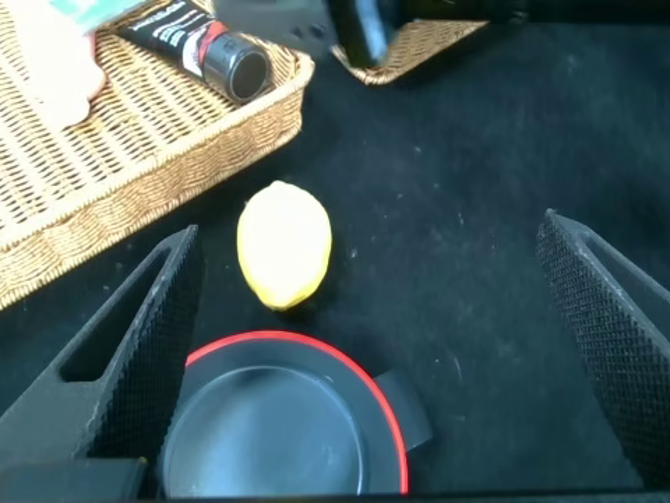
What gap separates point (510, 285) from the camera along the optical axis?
14.30 inches

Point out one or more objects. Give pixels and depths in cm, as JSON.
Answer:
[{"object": "red pot", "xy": [281, 428], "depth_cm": 29.3}]

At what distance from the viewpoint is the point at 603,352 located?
3.65 inches

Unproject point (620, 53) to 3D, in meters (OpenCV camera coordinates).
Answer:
(0.319, -0.220, 0.497)

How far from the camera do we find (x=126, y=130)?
34.9 cm

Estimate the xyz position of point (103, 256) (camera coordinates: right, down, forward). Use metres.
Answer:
(-0.163, 0.003, 0.317)

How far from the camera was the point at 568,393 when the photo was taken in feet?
1.101

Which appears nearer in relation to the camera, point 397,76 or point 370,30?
point 370,30

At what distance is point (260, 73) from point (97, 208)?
165mm

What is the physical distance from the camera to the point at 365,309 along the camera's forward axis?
33.5 centimetres

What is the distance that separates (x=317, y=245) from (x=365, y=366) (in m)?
0.094

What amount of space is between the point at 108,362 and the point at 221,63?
0.305 metres

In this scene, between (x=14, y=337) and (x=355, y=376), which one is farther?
(x=14, y=337)

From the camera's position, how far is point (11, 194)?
31.3cm

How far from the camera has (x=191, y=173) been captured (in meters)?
0.319

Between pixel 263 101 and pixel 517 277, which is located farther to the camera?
pixel 517 277

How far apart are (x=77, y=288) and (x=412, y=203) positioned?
259 mm

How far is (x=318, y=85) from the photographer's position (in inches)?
16.13
